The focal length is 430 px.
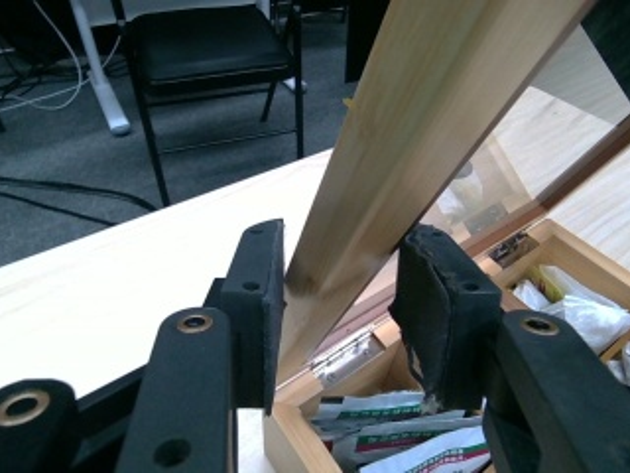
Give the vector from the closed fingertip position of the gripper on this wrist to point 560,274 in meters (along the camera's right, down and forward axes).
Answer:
(0.151, 0.017, 0.164)

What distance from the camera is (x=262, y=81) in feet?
3.681

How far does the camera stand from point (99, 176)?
1.363 metres

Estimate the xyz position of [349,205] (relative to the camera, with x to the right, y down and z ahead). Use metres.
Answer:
(0.006, -0.006, 0.081)

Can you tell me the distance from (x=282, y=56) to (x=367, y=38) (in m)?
0.632

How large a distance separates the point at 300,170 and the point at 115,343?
0.783ft

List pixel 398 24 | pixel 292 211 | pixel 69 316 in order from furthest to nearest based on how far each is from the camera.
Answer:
pixel 292 211 → pixel 69 316 → pixel 398 24

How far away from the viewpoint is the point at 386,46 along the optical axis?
62 millimetres

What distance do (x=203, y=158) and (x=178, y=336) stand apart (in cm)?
148.4

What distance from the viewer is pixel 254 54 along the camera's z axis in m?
1.095

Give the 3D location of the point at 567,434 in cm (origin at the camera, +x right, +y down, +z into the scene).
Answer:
(2.9, 2.3, 4.9)

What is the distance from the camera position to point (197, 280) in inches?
12.99

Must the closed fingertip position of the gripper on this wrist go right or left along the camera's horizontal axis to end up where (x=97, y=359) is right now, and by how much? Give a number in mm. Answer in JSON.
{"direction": "left", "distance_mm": 152}

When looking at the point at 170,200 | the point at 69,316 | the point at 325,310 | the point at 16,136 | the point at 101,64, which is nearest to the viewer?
the point at 325,310

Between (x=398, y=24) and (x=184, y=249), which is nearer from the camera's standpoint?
(x=398, y=24)

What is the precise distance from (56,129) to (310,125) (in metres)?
0.930

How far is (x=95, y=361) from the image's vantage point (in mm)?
278

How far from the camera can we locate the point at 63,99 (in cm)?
166.6

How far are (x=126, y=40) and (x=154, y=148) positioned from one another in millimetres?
270

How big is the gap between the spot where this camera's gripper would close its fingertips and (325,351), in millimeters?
110

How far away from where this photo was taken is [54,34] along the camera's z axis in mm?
1728

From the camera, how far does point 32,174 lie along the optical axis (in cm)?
134.5

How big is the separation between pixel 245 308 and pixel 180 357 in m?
0.016

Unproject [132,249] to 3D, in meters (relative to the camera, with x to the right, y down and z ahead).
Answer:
(-0.150, 0.011, 0.348)

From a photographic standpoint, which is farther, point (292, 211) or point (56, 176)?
point (56, 176)

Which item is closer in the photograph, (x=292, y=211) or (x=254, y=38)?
(x=292, y=211)

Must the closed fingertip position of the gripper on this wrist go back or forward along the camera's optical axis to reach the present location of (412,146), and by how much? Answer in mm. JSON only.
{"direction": "back", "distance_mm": 49}
